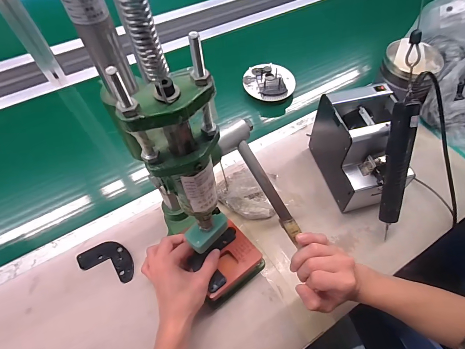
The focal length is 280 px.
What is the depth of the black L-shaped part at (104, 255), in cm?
48.9
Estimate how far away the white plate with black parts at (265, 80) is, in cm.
69.6
